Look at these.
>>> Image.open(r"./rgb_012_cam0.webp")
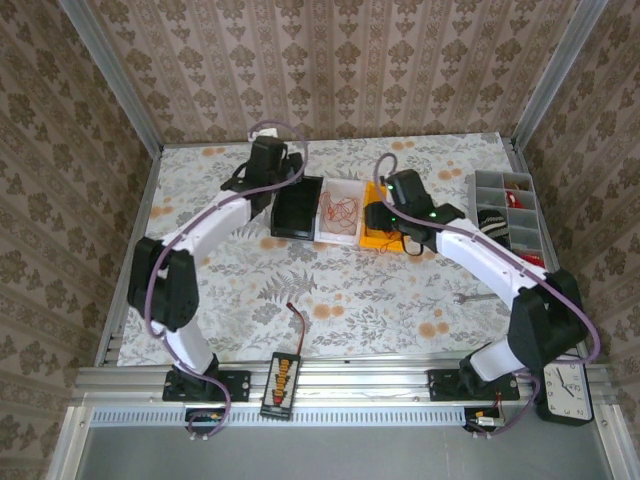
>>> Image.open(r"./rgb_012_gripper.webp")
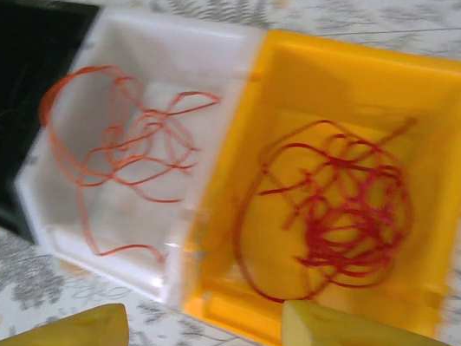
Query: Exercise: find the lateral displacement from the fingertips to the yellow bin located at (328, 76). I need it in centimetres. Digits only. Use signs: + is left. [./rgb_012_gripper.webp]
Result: -7.7
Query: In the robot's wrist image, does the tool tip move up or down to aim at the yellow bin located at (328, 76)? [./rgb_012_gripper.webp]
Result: up
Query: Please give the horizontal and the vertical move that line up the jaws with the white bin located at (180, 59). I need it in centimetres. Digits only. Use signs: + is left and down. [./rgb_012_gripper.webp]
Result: [1.5, -5.2]
